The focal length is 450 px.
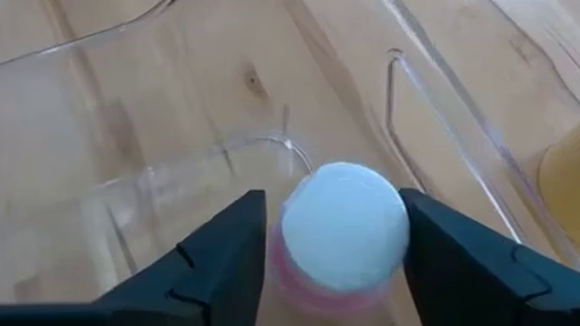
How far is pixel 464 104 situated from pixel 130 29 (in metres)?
0.173

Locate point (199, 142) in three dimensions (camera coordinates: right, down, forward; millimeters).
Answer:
(-42, -9, 208)

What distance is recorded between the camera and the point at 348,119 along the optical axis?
0.215 m

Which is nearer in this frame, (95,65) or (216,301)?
(216,301)

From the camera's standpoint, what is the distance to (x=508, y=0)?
0.797 feet

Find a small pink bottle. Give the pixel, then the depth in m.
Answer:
[340, 229], 0.084 m

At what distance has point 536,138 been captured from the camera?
21.6 centimetres

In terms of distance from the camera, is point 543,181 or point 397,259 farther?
point 543,181

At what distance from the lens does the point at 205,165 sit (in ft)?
0.670

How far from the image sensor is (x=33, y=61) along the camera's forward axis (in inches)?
8.60

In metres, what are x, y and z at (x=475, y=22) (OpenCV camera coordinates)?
(0.101, -0.076, 0.237)

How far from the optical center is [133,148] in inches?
8.09

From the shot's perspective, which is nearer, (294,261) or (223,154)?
(294,261)

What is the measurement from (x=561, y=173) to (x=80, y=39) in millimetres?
234

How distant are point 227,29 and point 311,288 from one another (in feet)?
0.577

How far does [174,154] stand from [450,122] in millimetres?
132

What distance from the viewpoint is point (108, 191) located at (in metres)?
0.199

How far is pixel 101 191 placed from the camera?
0.651 feet
